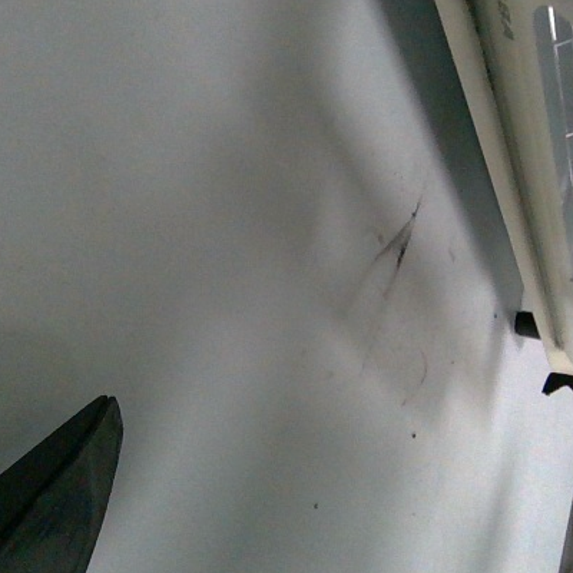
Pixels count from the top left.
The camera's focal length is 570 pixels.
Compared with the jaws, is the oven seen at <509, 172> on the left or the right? right
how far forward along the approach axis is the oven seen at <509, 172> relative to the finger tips 4.4 in
